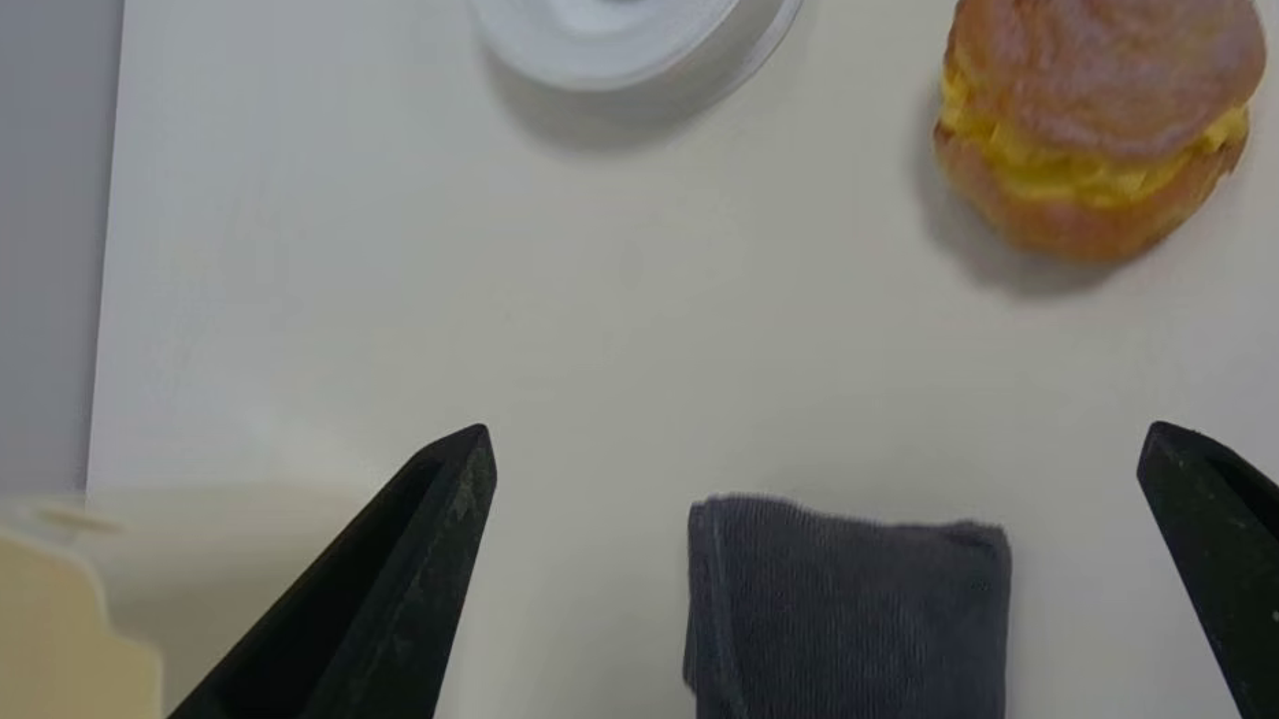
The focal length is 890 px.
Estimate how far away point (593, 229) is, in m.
0.300
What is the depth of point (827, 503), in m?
0.274
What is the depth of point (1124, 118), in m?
0.188
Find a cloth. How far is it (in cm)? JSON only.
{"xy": [849, 693], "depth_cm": 22.7}
